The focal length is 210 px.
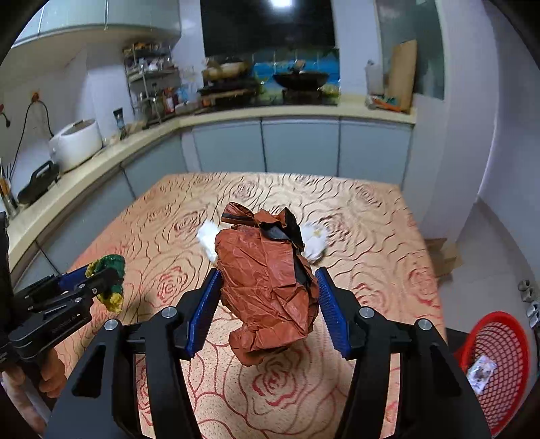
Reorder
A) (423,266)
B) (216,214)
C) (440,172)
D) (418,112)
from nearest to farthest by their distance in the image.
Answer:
(423,266), (216,214), (440,172), (418,112)

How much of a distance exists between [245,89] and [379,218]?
94.6 cm

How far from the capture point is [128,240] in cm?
34.8

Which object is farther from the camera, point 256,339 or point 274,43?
point 274,43

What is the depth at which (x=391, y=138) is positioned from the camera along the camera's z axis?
0.810 m

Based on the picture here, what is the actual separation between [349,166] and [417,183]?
357 mm

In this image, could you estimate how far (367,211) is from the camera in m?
0.353

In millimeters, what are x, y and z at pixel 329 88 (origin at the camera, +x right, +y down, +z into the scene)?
(416, -897, 1152)

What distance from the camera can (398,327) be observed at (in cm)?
6.6

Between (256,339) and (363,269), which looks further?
(363,269)

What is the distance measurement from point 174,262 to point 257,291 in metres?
0.242

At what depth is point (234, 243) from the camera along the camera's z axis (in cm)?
11.8

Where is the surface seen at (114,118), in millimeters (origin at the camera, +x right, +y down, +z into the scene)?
(-857, -575, 812)

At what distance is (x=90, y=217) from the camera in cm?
48.2

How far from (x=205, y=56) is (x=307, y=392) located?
63.07 inches

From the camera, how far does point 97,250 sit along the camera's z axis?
1.082 ft

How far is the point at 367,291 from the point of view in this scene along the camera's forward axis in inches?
8.91

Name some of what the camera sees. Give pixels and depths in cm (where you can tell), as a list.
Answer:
- crumpled brown paper wad (267, 287): 10.0 cm
- red mesh basket (496, 358)
- table (371, 236): 30.0 cm
